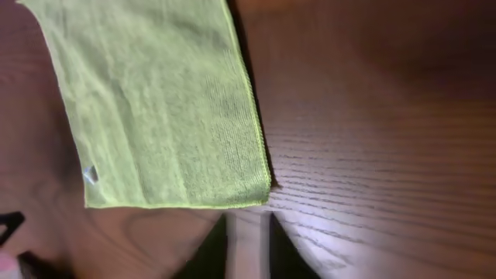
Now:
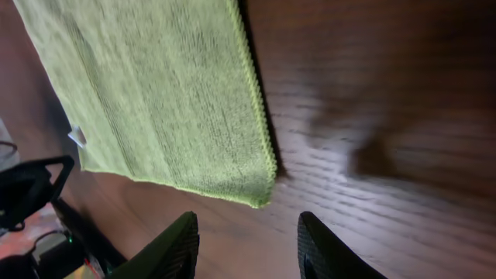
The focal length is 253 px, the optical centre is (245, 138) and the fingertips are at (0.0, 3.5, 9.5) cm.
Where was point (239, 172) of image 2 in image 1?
[245, 187]
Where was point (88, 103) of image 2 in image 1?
[112, 145]
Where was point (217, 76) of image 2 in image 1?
[234, 124]
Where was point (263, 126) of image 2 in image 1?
[263, 153]
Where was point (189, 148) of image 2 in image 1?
[206, 174]
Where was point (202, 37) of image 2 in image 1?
[227, 101]
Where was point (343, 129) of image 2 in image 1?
[311, 152]
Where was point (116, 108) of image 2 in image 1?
[142, 148]
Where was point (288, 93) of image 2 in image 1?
[279, 133]
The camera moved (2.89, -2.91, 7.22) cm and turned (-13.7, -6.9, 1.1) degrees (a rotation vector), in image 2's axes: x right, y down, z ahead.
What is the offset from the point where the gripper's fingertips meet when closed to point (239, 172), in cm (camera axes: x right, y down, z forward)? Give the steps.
Same point in image 1: (245, 187)
Lens distortion: small
Without the rotation = (245, 187) rotated by (13.7, 6.9, -1.1) degrees = (276, 126)
Disparity in y = 126 - 172 = -46 px
Pixels from centre = 126 - 138 = -12 px
Depth = (focal length * move down - pixels from centre * move ahead) / disparity = (253 * (-2.91) - (-12) * 7.22) / (-46) = (-736.23 - (-86.64)) / (-46) = -649.59 / (-46) = 14.1 cm
Right of the camera = (x - centre x) * depth / focal length = (239 - 245) * 14.1 / 253 = -0.3 cm
Down from the camera = (y - centre y) * depth / focal length = (172 - 138) * 14.1 / 253 = 1.9 cm
From the fingertips = (right, down, depth) - fingertips = (-0.3, 1.9, 14.1) - (0.0, 3.5, 9.5) = (-0.3, -1.6, 4.6) cm
Between the fingers? no
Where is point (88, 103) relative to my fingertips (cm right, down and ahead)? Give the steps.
Same point in image 1: (112, 145)
Lens distortion: small
Without the rotation = (112, 145) rotated by (13.7, 6.9, -1.1) degrees = (146, 87)
Disparity in x = 146 - 88 = 58 px
Pixels from centre = 146 - 245 = -99 px
Depth = (focal length * move right - pixels from centre * move ahead) / disparity = (253 * 2.89 - (-99) * 7.22) / 58 = (731.17 - (-714.78)) / 58 = 1445.95 / 58 = 24.9 cm
Right of the camera ~ -15.6 cm
Down from the camera ~ -3.5 cm
From the fingertips = (right, down, depth) - fingertips = (-15.6, -3.5, 24.9) - (0.0, 3.5, 9.5) = (-15.6, -7.0, 15.4) cm
Between the fingers? no
